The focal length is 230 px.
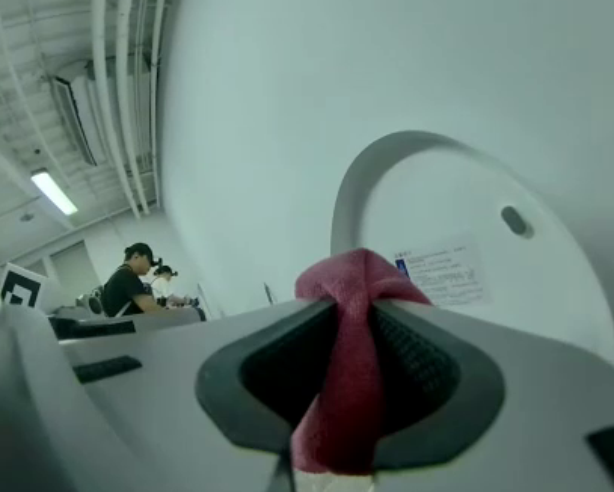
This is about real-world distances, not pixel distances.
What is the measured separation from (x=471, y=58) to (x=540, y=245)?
0.27 meters

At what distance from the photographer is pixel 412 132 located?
0.25m

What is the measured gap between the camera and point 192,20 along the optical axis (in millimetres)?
779

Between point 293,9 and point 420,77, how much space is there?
40.4 centimetres

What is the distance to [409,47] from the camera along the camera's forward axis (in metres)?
0.25

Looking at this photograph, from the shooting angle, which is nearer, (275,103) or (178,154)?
(275,103)

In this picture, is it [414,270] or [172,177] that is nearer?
[414,270]

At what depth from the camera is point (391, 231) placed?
1.188ft

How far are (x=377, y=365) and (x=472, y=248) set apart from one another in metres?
0.25

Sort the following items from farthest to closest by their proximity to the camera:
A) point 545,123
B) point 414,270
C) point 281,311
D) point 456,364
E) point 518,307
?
point 414,270, point 518,307, point 545,123, point 281,311, point 456,364

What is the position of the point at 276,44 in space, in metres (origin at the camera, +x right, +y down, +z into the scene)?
(-0.107, -0.526, 0.465)

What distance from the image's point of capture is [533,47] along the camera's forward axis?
0.403ft

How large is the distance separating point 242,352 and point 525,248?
316mm

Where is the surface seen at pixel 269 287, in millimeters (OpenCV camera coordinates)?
(-207, 228, 1291)

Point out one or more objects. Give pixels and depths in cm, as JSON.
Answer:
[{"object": "lid", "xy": [471, 246], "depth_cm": 26.5}, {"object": "cloth", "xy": [347, 365], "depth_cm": 10.5}]

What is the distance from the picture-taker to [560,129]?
0.472 feet

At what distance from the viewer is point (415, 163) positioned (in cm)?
29.1

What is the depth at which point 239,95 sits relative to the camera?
688 mm
